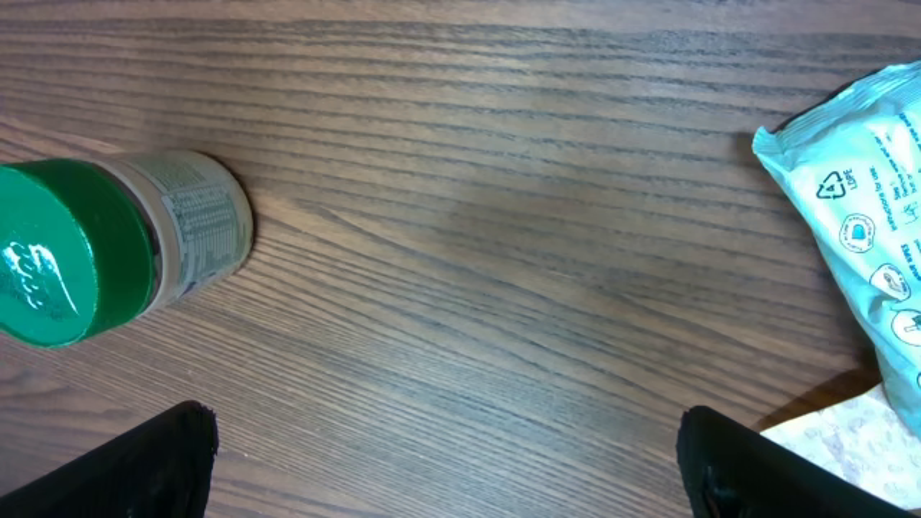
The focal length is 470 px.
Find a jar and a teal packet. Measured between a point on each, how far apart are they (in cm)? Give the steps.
Jar: pixel (125, 225), depth ≈ 16.2 cm
Teal packet: pixel (842, 157), depth ≈ 14.6 cm
Difference across the image ≈ 23.9 cm
Depth difference = 16.2 - 14.6 = 1.6 cm
Straight-line distance = sqrt(difference across the image^2 + depth difference^2) = sqrt(23.9^2 + 1.6^2) = 24.0 cm
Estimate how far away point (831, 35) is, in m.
0.156
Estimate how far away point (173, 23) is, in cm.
21.4
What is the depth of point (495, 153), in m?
0.194
